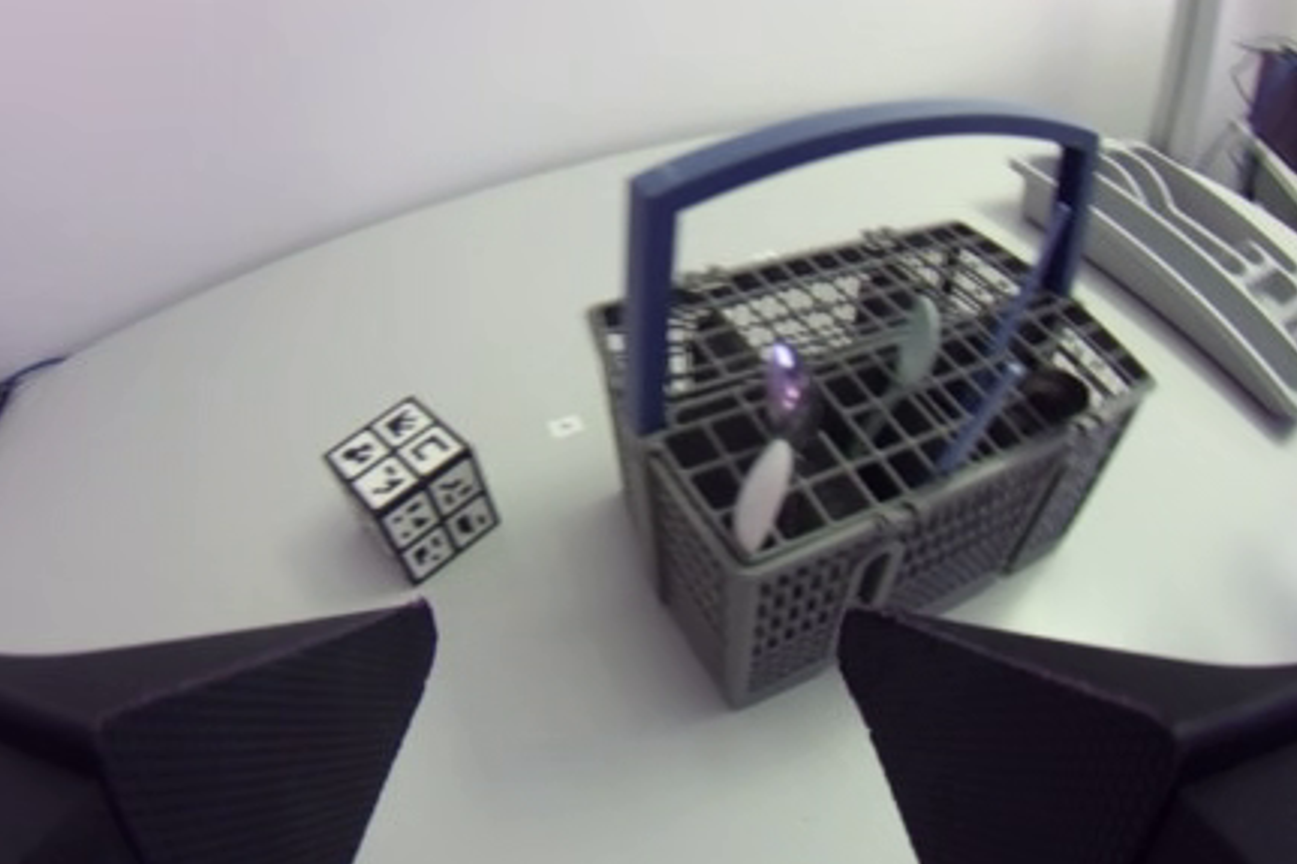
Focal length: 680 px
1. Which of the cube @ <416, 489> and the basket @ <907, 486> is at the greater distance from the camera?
Farther: the cube
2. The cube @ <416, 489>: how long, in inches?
It measures roughly 3.2 in.
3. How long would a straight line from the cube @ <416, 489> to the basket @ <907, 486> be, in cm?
Somewhere around 21.4 cm.
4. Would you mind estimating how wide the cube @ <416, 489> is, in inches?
Probably around 2.3 in.
